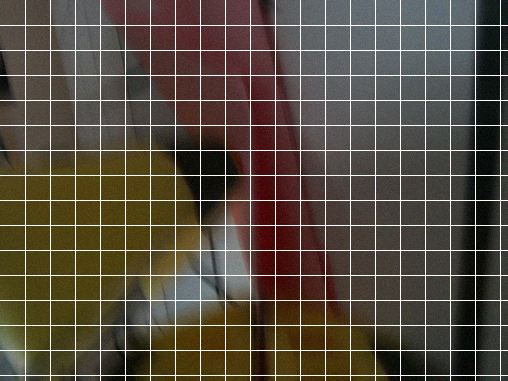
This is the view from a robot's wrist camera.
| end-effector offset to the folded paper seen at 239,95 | Left: 0.006m, up: 0.059m and forward: 0.014m |
